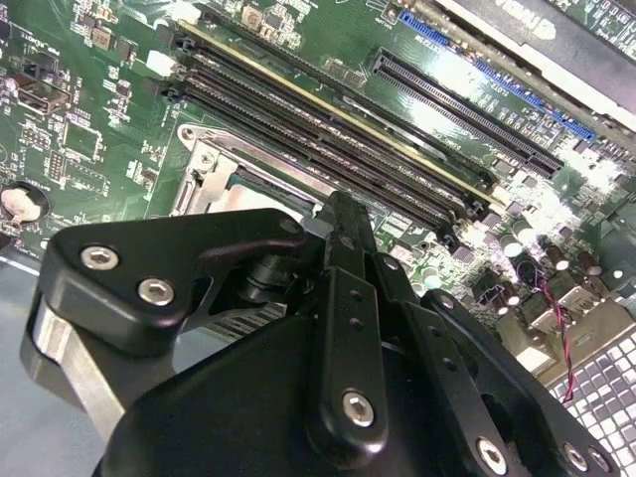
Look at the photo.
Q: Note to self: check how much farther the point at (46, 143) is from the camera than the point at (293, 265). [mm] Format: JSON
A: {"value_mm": 81}
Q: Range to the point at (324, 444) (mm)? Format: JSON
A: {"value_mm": 60}
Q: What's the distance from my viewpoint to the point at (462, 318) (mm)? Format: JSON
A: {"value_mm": 112}
